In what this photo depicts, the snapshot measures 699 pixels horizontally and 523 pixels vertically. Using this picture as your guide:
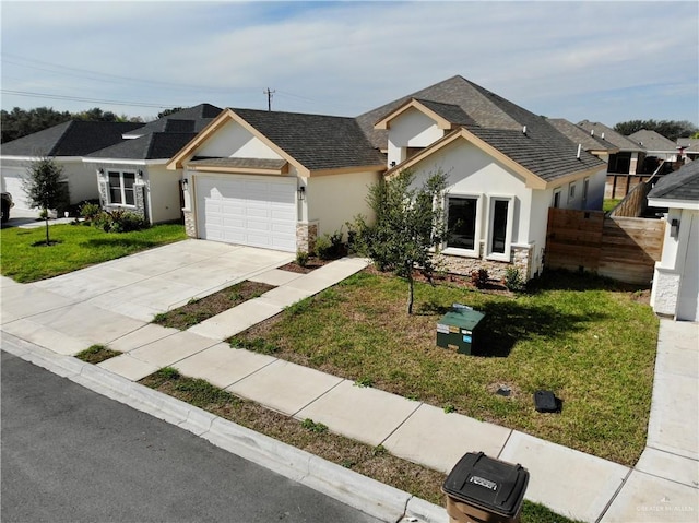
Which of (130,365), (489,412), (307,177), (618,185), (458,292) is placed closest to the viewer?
(489,412)

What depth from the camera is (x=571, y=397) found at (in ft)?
25.8

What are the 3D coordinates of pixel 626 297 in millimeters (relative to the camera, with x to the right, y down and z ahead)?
(7038, 916, 12477)

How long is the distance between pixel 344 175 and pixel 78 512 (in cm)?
1402

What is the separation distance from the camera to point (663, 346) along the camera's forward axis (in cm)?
968

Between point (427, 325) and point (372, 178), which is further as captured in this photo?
point (372, 178)

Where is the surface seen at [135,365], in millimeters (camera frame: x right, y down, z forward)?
(-4044, 1965, 9297)

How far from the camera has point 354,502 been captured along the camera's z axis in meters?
5.80

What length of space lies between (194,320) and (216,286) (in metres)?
2.48

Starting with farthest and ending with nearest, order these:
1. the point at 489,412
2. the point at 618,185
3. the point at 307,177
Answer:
the point at 618,185
the point at 307,177
the point at 489,412

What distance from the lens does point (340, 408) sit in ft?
25.2

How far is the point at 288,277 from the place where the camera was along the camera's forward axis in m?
14.6

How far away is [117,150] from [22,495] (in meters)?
20.0

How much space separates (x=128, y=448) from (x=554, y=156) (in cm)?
1527

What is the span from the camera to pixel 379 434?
276 inches

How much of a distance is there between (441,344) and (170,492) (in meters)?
5.63

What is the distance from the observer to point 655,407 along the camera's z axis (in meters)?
7.60

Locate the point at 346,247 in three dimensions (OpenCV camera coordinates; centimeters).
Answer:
(-10, -51, 1767)

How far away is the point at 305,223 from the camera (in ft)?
53.8

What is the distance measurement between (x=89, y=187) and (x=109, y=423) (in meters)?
22.7

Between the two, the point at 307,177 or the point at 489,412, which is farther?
the point at 307,177

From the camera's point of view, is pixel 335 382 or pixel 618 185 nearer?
pixel 335 382

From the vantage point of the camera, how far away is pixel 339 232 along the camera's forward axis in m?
18.1
